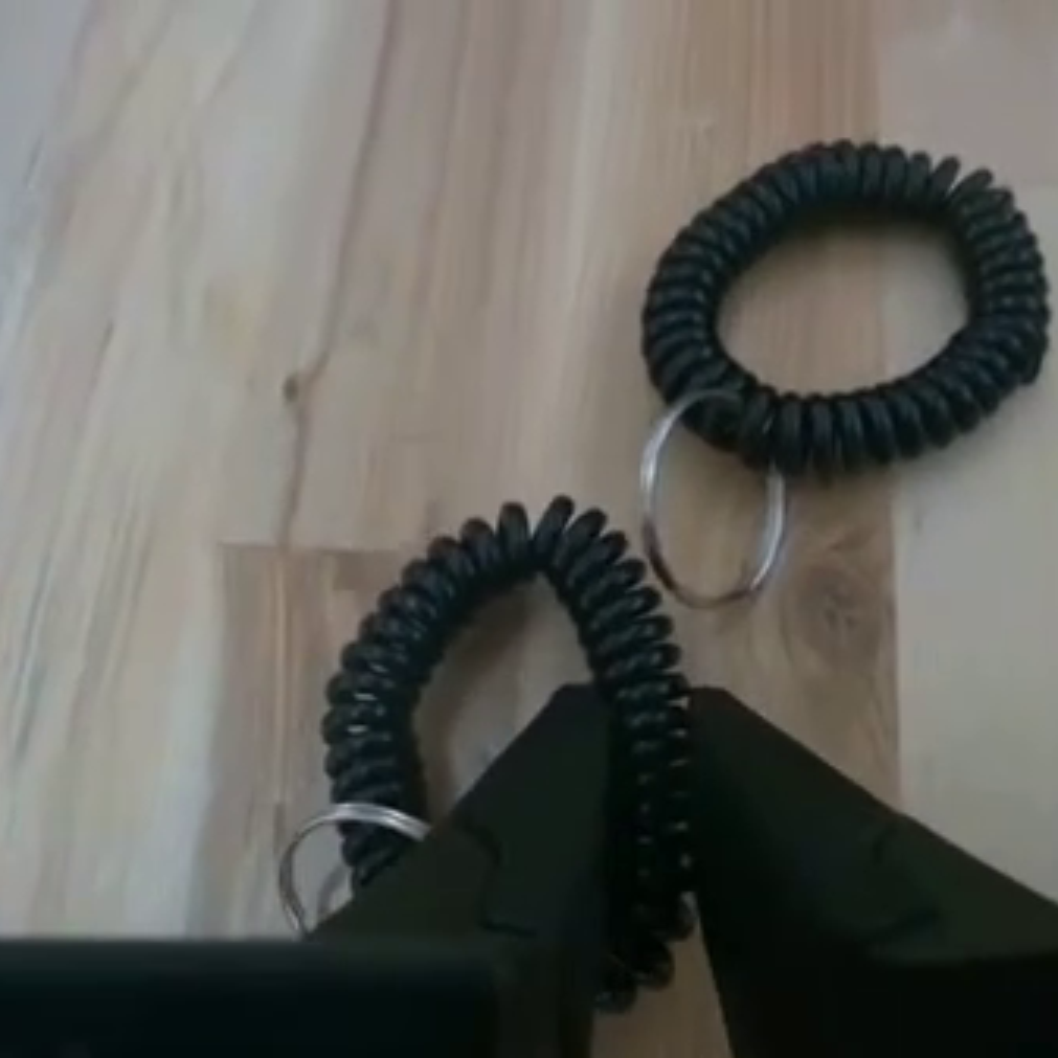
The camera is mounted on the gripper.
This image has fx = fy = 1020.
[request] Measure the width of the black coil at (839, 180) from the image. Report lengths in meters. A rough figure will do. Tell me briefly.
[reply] The real-world width of the black coil at (839, 180) is close to 0.05 meters.
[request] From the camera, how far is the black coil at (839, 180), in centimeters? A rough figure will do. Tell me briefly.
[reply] The z-distance from the camera to the black coil at (839, 180) is 13 centimeters.
